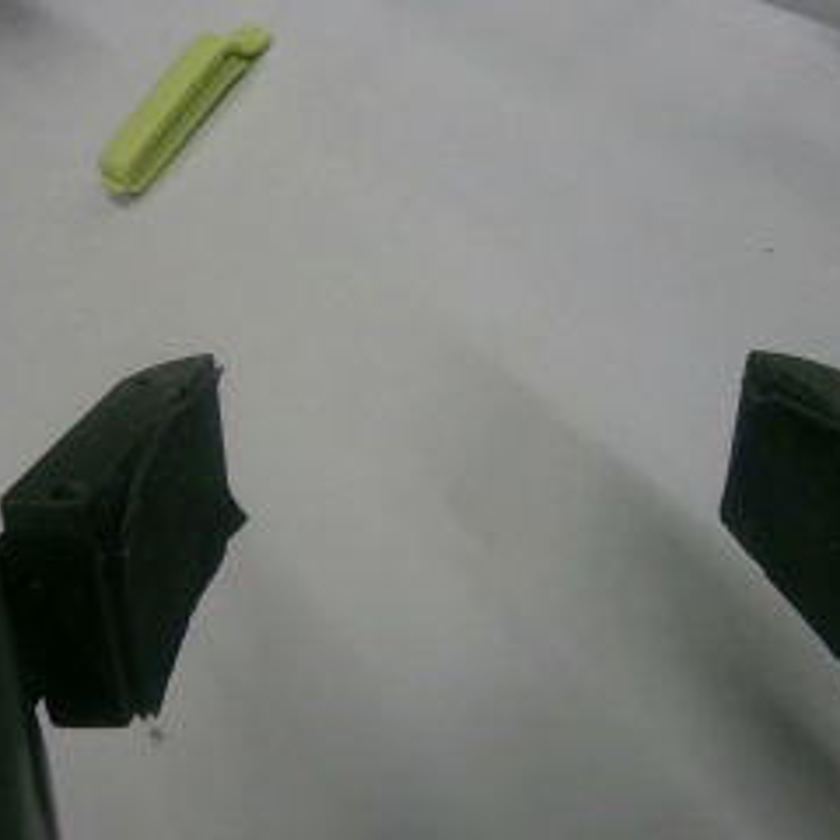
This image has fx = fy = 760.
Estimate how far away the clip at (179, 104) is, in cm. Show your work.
Actual size ≈ 1.7 cm
Edges: (154, 83), (202, 123)
Apparent size = √((202 − 154)² + (123 − 83)²) = 62 px
Distance from the camera = focal length × actual size / apparent size = 760 × 1.7 / 62 = 20.8 cm
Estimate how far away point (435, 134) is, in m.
0.191
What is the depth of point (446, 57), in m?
0.203
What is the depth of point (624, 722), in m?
0.119
